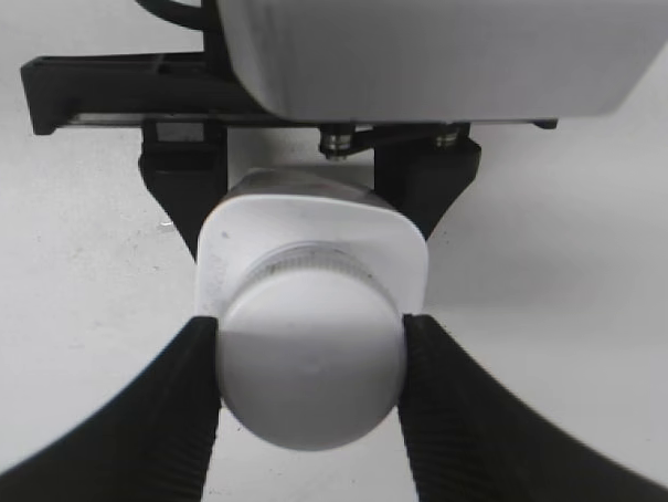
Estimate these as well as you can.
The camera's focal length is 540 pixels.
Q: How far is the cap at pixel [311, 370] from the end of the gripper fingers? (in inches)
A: 0.6in.
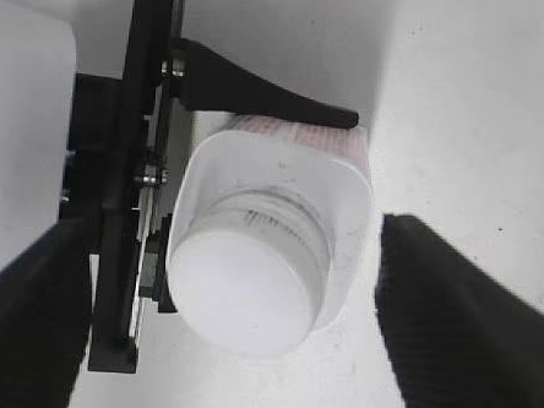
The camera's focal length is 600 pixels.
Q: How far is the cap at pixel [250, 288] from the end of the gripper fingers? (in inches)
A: 1.0in.
